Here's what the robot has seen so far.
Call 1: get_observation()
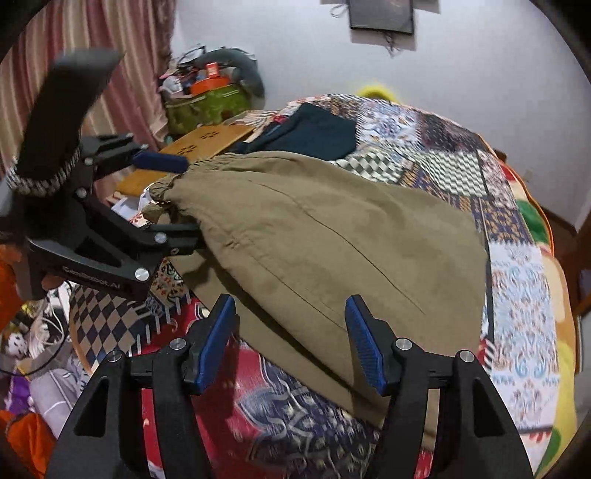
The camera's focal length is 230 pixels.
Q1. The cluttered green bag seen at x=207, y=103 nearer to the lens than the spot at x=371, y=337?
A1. no

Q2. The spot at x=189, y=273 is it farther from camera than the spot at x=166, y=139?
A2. no

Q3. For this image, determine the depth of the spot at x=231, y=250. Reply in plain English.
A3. The picture puts the spot at x=231, y=250 at a depth of 13.9 centimeters.

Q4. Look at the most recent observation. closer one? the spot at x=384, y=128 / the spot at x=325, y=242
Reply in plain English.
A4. Of the spot at x=325, y=242 and the spot at x=384, y=128, the one nearer the lens is the spot at x=325, y=242.

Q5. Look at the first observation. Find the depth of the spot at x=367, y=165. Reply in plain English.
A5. From where the picture was taken, the spot at x=367, y=165 is about 35.3 centimeters away.

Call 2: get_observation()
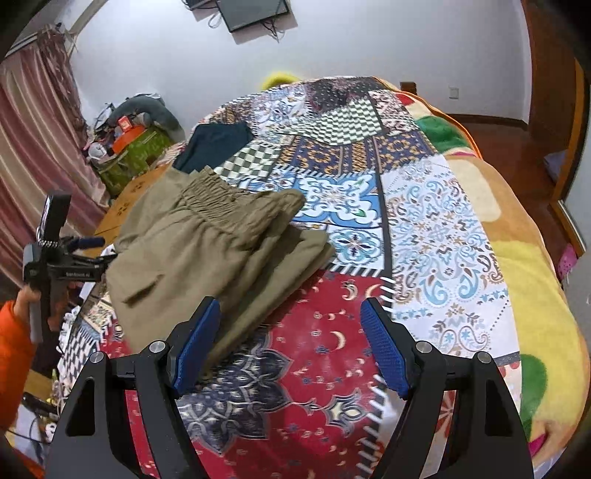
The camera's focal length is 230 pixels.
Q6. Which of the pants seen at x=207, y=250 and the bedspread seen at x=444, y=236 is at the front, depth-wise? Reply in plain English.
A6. Of the pants seen at x=207, y=250 and the bedspread seen at x=444, y=236, the one in front from the camera's view is the pants.

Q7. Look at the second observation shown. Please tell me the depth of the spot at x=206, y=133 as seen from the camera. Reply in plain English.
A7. Measured from the camera, the spot at x=206, y=133 is 59.4 centimeters away.

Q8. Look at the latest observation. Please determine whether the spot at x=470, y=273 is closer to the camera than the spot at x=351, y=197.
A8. yes

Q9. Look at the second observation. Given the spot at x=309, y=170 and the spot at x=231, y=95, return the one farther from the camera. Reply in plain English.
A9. Comparing the spot at x=309, y=170 with the spot at x=231, y=95, the object at greater depth is the spot at x=231, y=95.

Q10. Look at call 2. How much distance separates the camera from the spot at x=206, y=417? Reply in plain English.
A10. The camera sees the spot at x=206, y=417 at a depth of 11.3 centimeters.

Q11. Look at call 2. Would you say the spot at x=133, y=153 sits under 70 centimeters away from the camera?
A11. no

